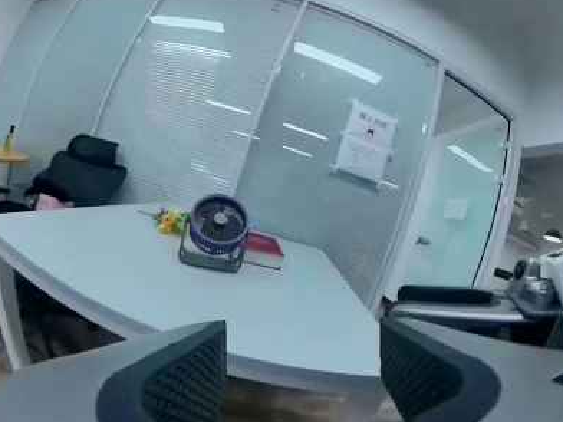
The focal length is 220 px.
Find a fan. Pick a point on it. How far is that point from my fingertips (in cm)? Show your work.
Where the fingertips would meet: pixel (322, 319), depth: about 11.0 cm
Fan: pixel (214, 236), depth: about 52.1 cm
Ahead = object depth - fingertip depth = 52.1 - 11.0 = 41.1 cm
Right of the fingertips: about -24.1 cm
Down from the fingertips: about -1.2 cm
Distance = sqrt(ahead^2 + right^2 + down^2) = sqrt(41.1^2 + (-24.1)^2 + (-1.2)^2) = 47.7 cm
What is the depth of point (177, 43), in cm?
108.4
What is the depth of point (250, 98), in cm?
119.5
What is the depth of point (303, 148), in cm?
128.0
